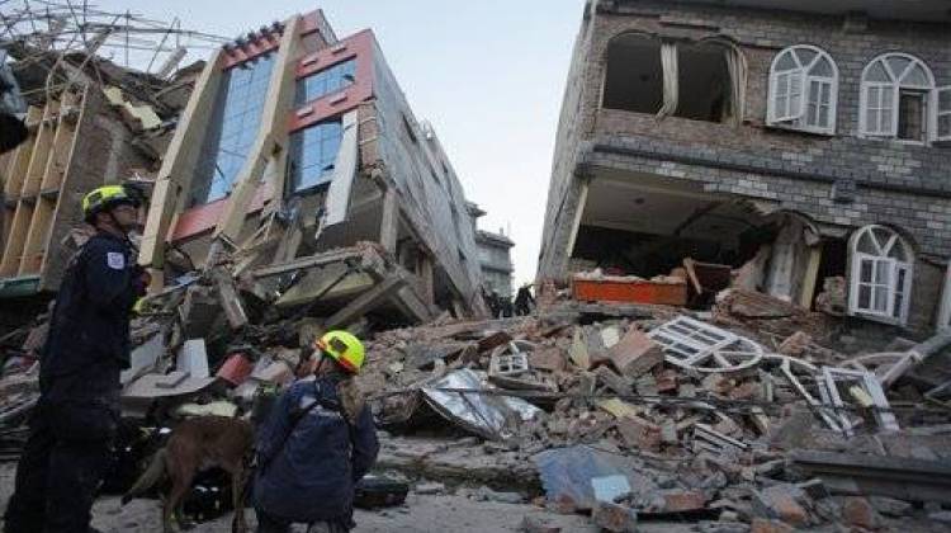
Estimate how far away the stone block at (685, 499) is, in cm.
548.0
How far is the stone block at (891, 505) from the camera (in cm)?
589.5
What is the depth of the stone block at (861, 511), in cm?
550.8
